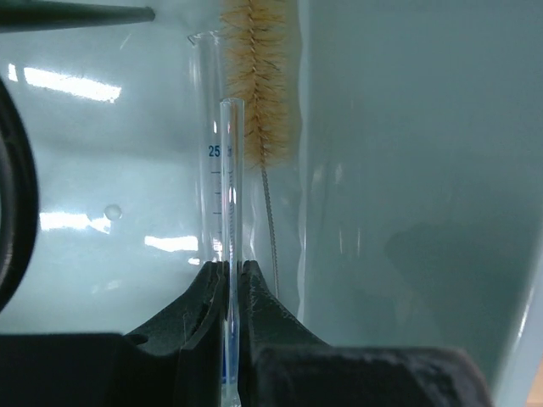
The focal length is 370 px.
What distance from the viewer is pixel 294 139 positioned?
18.9cm

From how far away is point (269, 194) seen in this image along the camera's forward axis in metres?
0.20

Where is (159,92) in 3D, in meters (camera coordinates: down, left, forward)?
(-0.052, 0.052, 0.168)

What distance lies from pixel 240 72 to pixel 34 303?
0.539ft

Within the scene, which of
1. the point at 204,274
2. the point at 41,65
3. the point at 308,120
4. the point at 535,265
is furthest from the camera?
the point at 308,120

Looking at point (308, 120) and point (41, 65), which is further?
point (308, 120)

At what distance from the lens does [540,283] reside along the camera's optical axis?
0.235 ft

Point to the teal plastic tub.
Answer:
[440,170]

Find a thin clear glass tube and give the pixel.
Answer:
[231, 170]

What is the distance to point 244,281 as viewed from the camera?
114 mm

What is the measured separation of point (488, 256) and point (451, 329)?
0.98 inches

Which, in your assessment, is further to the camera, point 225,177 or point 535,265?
point 225,177

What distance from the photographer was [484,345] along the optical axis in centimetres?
8.4

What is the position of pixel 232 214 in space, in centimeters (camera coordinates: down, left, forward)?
(0.6, 2.1, 19.9)

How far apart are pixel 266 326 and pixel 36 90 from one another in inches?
5.81

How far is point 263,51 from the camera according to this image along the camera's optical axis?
0.17m

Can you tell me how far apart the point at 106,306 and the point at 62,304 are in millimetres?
23

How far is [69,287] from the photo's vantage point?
0.19 metres

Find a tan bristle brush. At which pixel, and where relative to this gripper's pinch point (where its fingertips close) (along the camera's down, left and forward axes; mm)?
[262, 76], offset (-86, -11, 25)

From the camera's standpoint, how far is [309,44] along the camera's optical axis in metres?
0.17
